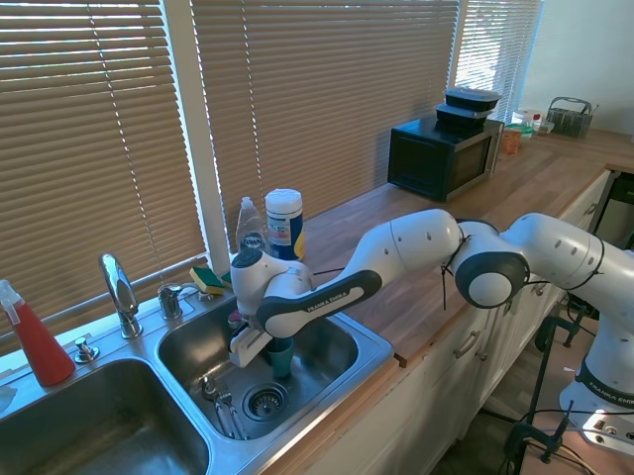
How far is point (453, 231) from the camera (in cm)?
71.3
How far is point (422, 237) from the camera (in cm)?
71.6
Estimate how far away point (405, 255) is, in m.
0.728
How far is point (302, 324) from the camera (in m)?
0.775
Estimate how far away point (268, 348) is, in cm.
100.4
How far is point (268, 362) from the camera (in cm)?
102.1
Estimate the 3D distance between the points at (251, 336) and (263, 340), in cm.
5.4
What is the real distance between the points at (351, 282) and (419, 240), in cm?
14.4
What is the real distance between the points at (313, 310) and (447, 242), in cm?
27.5
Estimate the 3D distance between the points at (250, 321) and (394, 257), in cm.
36.8
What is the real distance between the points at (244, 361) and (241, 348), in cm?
4.3
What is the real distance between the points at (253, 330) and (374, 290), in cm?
32.7
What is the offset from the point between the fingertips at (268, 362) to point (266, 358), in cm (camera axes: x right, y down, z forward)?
-0.1, -2.1, -3.4
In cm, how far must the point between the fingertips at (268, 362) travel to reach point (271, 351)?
4.3
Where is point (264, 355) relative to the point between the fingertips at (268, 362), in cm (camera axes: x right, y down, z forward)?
-0.8, -3.0, -4.0
